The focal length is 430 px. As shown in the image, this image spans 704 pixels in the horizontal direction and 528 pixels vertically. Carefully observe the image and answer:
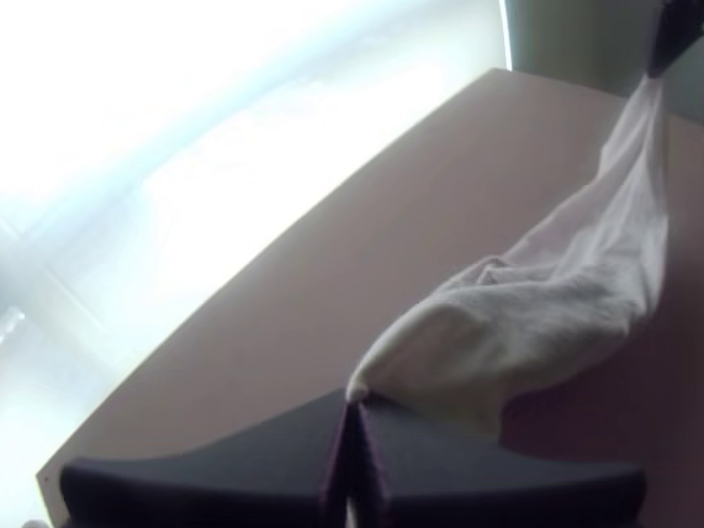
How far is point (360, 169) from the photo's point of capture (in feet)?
2.364

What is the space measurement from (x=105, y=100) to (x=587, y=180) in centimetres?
71.1

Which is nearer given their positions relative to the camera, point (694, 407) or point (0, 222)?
point (694, 407)

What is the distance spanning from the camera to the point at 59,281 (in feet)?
1.791

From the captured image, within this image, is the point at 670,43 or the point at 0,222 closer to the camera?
the point at 670,43

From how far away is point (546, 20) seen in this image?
117.1 cm

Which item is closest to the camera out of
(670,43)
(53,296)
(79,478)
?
(79,478)

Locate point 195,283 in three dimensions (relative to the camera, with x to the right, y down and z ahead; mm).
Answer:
(-281, 32, 729)

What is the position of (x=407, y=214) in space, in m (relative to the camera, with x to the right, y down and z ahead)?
(0.081, -0.073, 0.614)

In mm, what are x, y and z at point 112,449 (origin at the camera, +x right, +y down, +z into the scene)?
(-322, 244, 465)

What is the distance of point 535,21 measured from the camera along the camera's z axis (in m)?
1.130

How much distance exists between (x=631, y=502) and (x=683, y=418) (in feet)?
1.388

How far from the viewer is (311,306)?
1.783 feet

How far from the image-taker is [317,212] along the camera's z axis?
26.45 inches

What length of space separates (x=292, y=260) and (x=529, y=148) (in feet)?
1.396

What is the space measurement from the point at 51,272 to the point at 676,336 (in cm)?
83.8

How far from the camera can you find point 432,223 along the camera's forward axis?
58.5 centimetres

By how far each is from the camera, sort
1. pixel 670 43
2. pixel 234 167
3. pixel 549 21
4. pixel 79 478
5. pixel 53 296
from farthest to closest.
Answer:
pixel 549 21 → pixel 234 167 → pixel 53 296 → pixel 670 43 → pixel 79 478

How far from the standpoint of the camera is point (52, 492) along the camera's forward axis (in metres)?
0.435

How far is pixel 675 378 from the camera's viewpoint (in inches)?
13.38

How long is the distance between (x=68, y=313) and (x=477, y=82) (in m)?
0.917

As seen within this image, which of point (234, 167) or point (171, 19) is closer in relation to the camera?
point (171, 19)

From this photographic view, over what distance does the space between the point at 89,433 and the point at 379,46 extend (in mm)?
871
